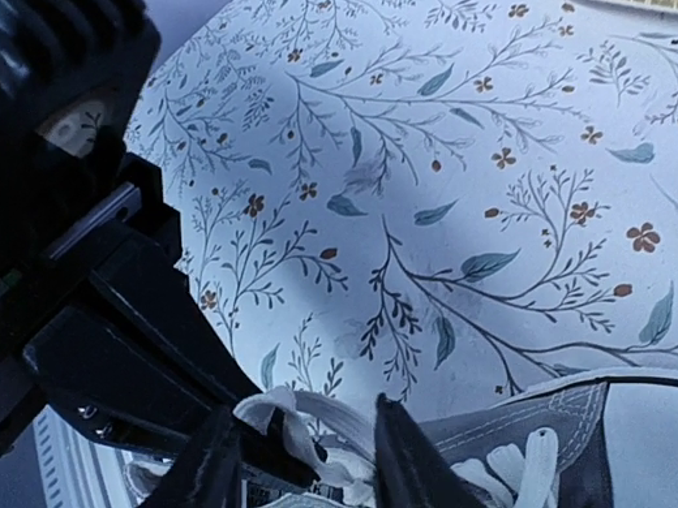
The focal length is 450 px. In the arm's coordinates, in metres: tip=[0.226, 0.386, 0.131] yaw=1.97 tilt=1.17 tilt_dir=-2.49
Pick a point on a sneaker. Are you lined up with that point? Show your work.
Sneaker: pixel (616, 439)
Spot straight below the gripper: (441, 445)
Error right in the picture ≈ 0.074 m
Error up in the picture ≈ -0.016 m
Picture right, in the arm's axes = (cos(yaw), sin(yaw)) = (cos(1.97), sin(1.97)) = (-0.389, 0.921)
Picture up, in the arm's axes = (-sin(yaw), cos(yaw)) = (-0.921, -0.389)
Move = error right * picture right + error up * picture up = 0.074 * (-0.389, 0.921) + (-0.016) * (-0.921, -0.389) = (-0.014, 0.074) m
Goal = tip + move = (0.226, 0.386) + (-0.014, 0.074) = (0.212, 0.460) m
Length of the move = sqrt((-0.014)^2 + 0.074^2) = 0.075 m
Lined up (within 0.02 m)? 0.075 >= 0.02, so no
